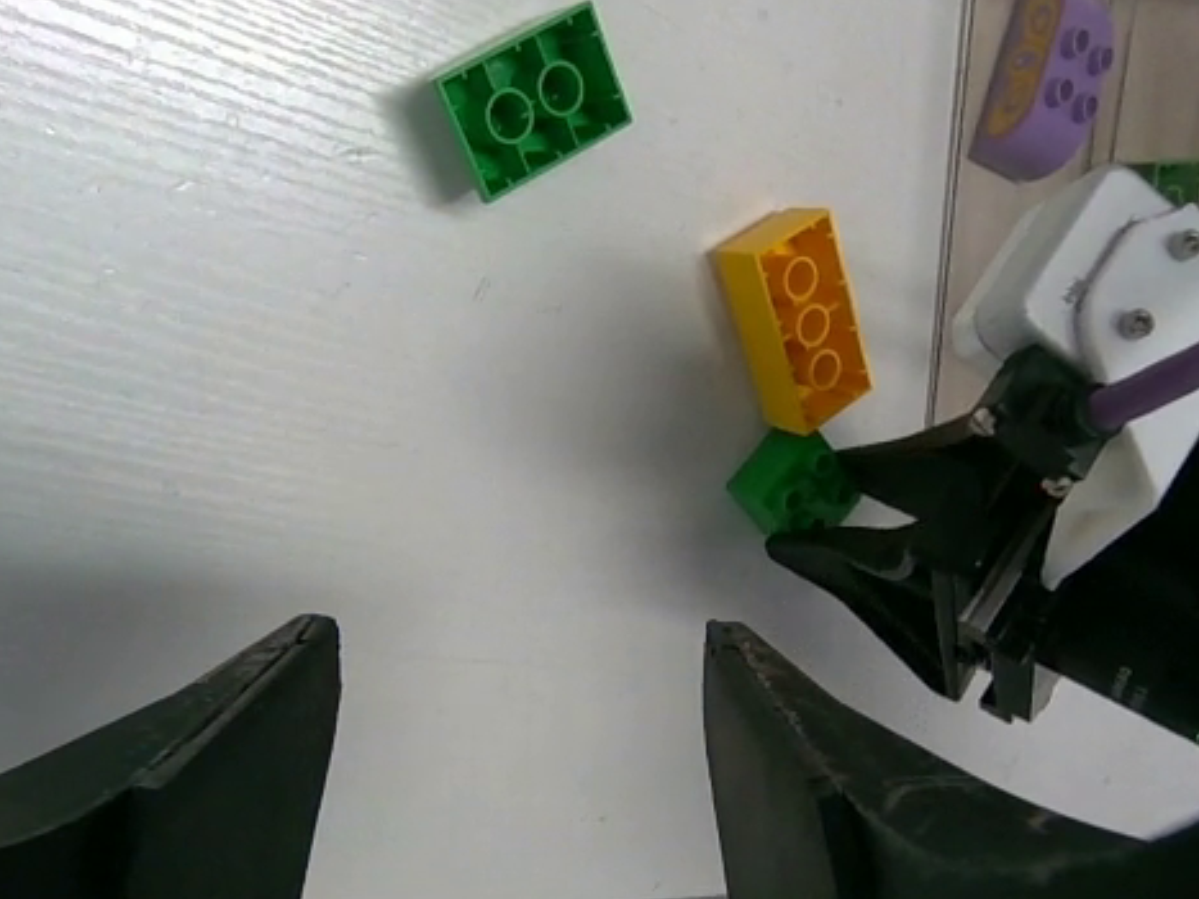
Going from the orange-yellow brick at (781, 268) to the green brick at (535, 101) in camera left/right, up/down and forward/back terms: 7.4 cm to the left, 2.8 cm up and 5.4 cm back.
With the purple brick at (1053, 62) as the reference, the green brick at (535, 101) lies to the left in the picture.
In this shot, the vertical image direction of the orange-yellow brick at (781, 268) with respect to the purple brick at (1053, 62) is down.
